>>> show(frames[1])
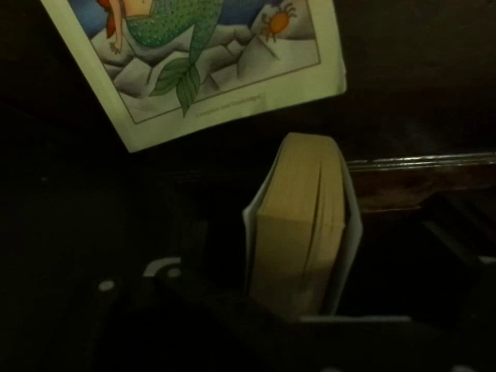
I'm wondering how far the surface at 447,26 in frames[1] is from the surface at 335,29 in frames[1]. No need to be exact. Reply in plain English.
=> The distance is about 0.09 m.
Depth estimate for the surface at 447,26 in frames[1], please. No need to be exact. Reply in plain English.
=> Roughly 0.21 m from the viewpoint.
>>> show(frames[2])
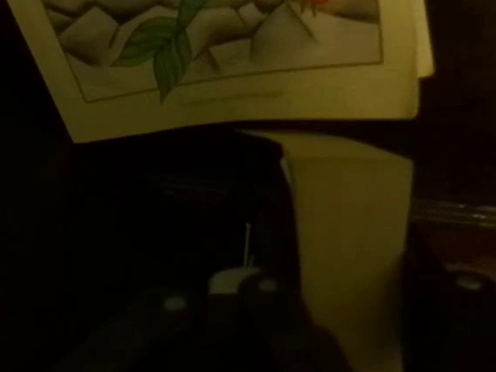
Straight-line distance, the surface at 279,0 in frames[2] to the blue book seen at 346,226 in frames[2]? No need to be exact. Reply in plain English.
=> About 0.07 m apart.
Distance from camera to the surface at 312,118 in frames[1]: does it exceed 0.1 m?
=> Yes
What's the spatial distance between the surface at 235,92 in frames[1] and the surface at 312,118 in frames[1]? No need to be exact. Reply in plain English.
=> Just about 0.06 m.
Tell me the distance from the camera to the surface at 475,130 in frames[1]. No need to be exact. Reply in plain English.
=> 0.24 m from the camera.
